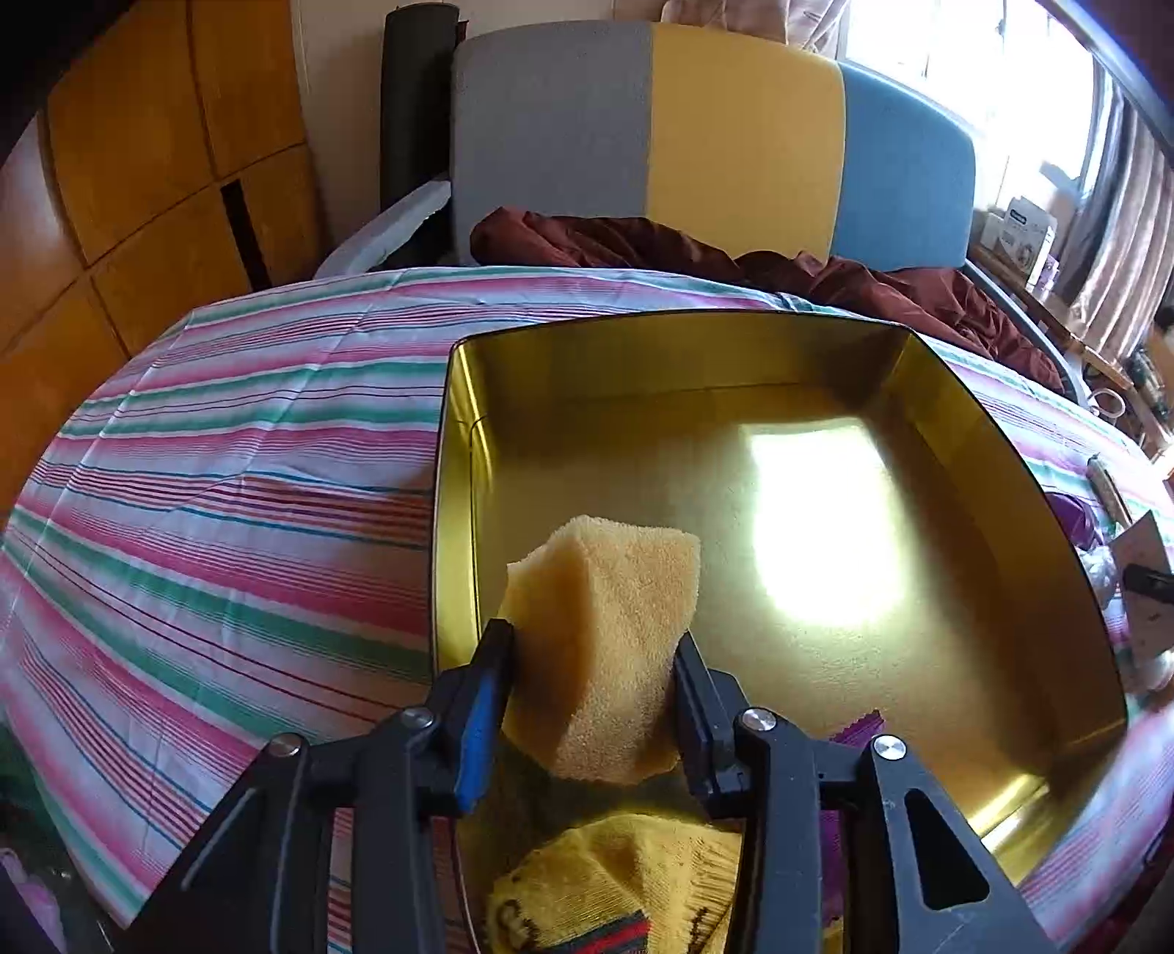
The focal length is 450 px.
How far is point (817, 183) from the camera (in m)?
0.590
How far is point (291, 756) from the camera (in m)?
0.060
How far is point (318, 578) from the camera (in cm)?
18.0
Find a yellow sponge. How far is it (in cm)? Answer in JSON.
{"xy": [601, 604], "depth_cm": 9.9}
